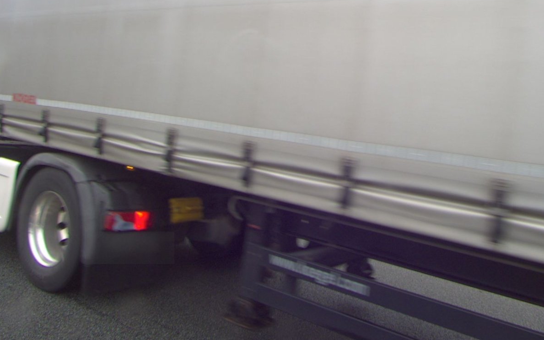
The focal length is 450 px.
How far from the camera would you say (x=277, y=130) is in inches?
95.0

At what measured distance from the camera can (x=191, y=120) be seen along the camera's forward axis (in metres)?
2.80

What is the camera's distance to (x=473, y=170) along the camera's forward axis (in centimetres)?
180

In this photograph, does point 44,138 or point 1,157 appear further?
point 1,157

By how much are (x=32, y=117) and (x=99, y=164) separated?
83 centimetres

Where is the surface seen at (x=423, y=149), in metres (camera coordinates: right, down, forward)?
(0.67, -0.09, 1.91)

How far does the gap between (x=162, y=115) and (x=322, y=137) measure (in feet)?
3.93

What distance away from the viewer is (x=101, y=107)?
3.52m

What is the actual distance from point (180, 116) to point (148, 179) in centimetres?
100

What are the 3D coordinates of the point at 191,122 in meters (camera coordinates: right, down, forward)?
(-0.48, -0.28, 2.80)

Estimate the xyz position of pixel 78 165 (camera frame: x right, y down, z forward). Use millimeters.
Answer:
(-2044, -54, 5217)

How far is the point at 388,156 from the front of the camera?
1.99m

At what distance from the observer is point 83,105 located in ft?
12.0

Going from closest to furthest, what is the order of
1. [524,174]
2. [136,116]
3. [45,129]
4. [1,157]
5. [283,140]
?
[524,174], [283,140], [136,116], [45,129], [1,157]

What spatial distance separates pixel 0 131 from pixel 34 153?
2.92 ft

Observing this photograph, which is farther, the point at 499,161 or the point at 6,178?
the point at 6,178

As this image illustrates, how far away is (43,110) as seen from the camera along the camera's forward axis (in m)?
3.99

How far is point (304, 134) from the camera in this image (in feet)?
7.56

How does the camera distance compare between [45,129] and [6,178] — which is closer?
[45,129]

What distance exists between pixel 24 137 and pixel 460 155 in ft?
12.4

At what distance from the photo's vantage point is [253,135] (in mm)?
2486

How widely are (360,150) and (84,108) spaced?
94.9 inches

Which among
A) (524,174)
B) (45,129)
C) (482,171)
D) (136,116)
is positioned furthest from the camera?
(45,129)
